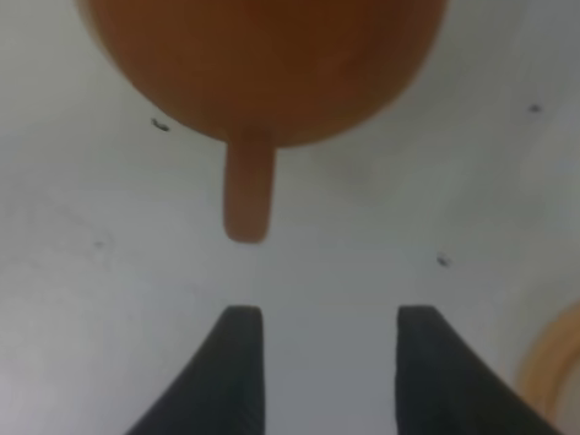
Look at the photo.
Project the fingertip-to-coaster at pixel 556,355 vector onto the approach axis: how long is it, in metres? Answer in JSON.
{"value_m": 0.10}
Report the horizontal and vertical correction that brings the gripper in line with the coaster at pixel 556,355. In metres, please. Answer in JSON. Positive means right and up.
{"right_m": 0.08, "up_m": -0.09}
